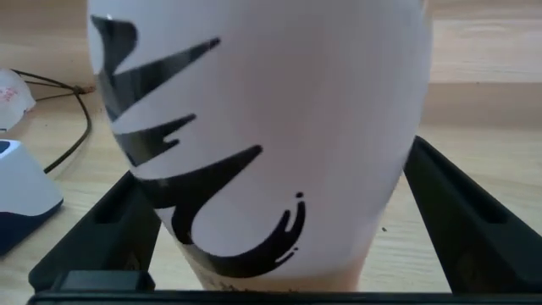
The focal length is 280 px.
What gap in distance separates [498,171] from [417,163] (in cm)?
19.3

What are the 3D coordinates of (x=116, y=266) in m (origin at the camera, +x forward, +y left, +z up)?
(0.070, 0.038, -0.029)

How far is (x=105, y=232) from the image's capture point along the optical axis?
7.4cm

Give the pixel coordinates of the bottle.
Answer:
[263,145]

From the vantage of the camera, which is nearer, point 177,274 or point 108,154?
point 177,274

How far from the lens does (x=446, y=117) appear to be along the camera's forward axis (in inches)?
12.22

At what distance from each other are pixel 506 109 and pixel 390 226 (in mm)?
236

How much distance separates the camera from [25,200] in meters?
0.222

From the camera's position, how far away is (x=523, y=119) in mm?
291

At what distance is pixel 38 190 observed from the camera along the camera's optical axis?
0.756 feet

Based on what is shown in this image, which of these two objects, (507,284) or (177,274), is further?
(177,274)

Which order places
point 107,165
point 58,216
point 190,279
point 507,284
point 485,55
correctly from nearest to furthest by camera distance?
1. point 507,284
2. point 190,279
3. point 58,216
4. point 107,165
5. point 485,55

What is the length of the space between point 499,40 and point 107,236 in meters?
0.464

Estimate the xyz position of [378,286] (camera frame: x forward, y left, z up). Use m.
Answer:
(0.167, -0.068, -0.082)

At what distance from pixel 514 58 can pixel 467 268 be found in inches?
16.23

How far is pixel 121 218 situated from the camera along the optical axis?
0.267 feet

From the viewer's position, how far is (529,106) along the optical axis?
31.0 centimetres

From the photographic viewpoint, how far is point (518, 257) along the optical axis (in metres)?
0.065
